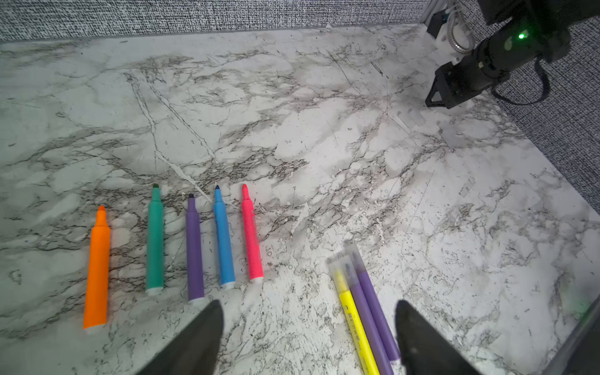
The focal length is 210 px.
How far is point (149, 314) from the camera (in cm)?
21.5
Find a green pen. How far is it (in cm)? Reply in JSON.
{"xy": [155, 282], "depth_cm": 21.7}
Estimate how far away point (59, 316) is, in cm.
20.0
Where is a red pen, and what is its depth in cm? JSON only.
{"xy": [253, 249], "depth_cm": 25.1}
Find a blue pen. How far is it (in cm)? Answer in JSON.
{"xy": [226, 258], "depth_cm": 23.9}
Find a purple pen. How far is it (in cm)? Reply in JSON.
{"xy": [192, 220], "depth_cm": 25.0}
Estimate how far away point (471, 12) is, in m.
0.584
